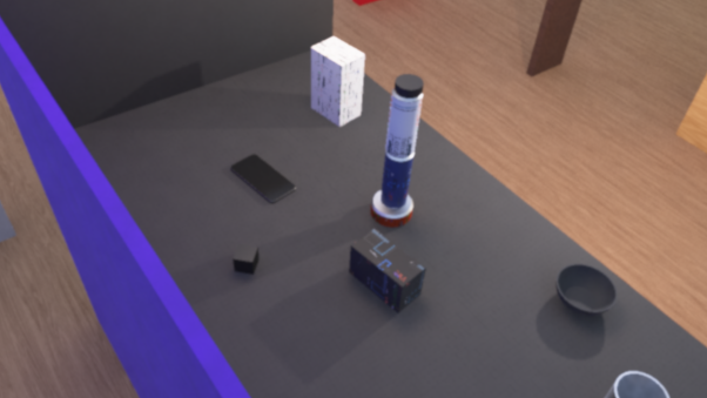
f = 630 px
(1) The box @ x=336, y=80 and the bowl @ x=585, y=289: which one is nearer to the camera?
Solution: the bowl
(2) How far away from the viewer does the phone @ x=263, y=179 sit? Roughly is fine.
Solution: 52 in
(3) Depth comparison between the point at x=135, y=188 and the point at x=421, y=88: which is farther?
Solution: the point at x=135, y=188
(4) How far away from the viewer does the can @ x=389, y=214 sit? Roughly is fine.
Solution: 49 in
(5) What's the range from the camera to the point at x=385, y=294? Roughly is fine.
Solution: 44 in
(6) Estimate the real-world distance between the can @ x=389, y=214 and the bowl @ x=585, y=289. Roughly is fine.
Solution: 16 in
(7) how about the point at x=596, y=272, is it farther than 90 in from the camera
Solution: nope
